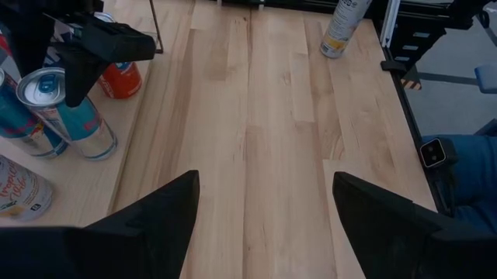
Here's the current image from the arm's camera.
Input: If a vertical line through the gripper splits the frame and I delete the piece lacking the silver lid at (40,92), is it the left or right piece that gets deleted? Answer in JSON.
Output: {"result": "right"}
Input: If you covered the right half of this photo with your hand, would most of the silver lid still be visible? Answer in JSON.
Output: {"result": "yes"}
